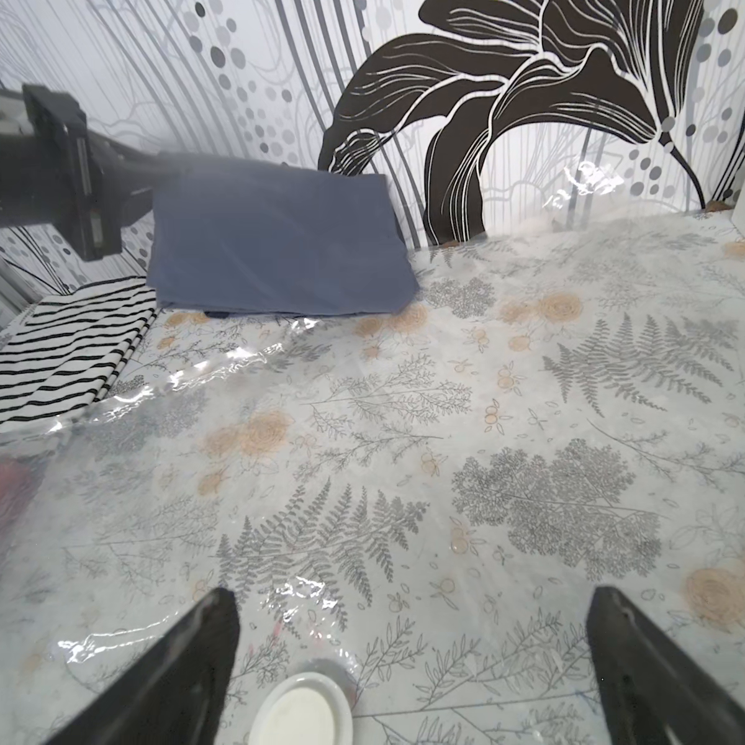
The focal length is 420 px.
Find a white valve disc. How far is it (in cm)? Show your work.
Location: (303, 709)
Endpoints: (260, 706), (351, 706)
Size in the image = 351 - 260 = 91 px
True size ≈ 5.3 cm
Distance = focal length · true size / size in the image = 420 · 5.3 / 91 = 24.5 cm
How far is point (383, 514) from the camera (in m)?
0.30
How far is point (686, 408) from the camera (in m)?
0.30
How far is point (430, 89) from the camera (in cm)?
42.3
